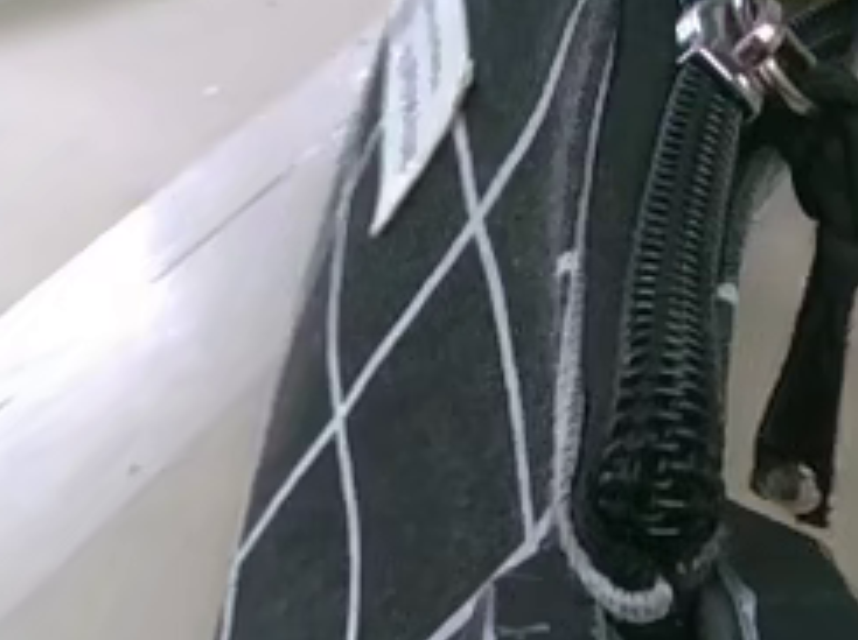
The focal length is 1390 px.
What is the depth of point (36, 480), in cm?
23.2
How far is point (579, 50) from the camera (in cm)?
11.7
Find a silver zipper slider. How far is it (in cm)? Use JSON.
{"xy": [737, 29], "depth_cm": 9.7}
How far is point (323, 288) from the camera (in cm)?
21.5
